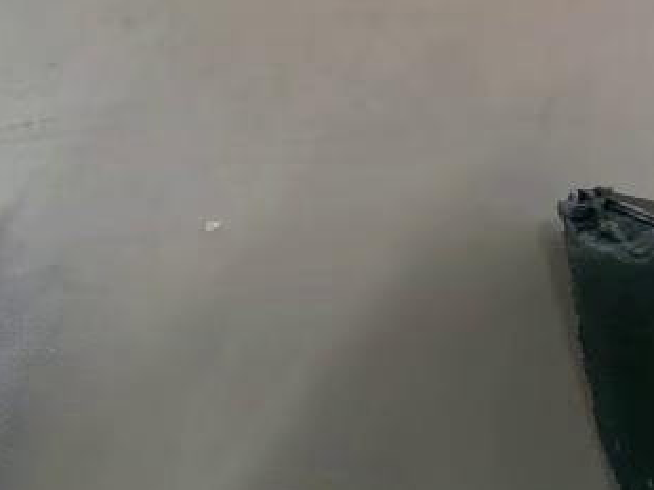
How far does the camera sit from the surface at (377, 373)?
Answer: About 101 mm.
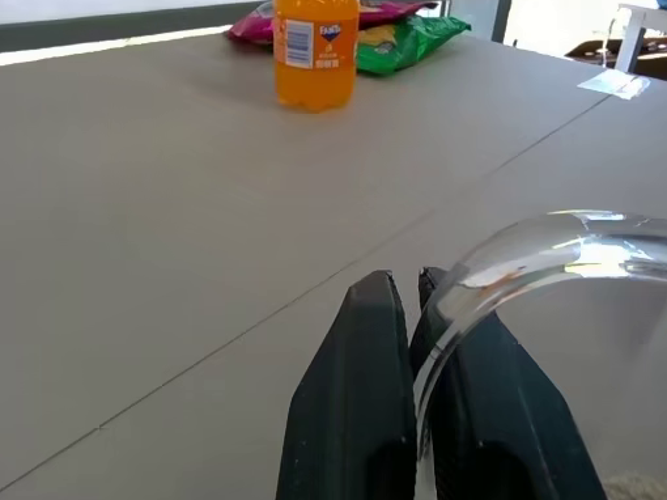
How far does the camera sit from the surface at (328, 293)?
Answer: About 216 mm.
